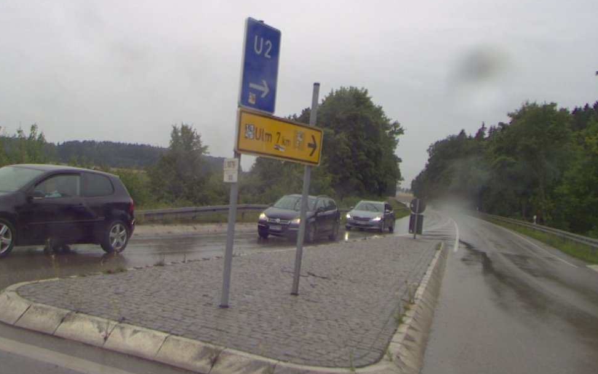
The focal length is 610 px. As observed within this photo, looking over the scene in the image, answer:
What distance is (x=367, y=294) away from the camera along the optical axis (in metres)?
8.44

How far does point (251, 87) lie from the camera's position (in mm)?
6356

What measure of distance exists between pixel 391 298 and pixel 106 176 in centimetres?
1989

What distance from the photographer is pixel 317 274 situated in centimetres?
965

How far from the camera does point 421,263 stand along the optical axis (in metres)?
13.9

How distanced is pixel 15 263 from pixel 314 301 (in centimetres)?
440

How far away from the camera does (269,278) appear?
8.52m

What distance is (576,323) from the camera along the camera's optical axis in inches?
384

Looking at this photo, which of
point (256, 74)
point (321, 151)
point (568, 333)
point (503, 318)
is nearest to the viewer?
point (256, 74)

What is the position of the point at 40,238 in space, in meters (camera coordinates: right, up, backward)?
(-4.12, -0.79, -9.23)

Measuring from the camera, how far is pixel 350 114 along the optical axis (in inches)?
3031

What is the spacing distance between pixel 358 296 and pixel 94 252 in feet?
16.8

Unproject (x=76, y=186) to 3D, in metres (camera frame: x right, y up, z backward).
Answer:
(-4.42, 0.02, -11.59)

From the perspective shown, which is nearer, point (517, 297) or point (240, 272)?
point (240, 272)

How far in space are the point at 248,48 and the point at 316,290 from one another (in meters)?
3.22

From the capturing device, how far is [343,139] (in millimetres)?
72008

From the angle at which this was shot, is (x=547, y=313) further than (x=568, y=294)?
No

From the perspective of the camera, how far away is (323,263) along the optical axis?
11.3 metres

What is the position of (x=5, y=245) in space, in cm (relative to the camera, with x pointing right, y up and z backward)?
(-444, -84, -872)

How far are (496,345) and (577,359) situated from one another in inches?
32.8

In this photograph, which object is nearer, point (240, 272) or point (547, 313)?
point (240, 272)

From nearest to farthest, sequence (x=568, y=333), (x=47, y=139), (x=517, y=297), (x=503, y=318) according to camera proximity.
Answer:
1. (x=568, y=333)
2. (x=503, y=318)
3. (x=517, y=297)
4. (x=47, y=139)

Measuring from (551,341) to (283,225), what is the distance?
11.3 metres
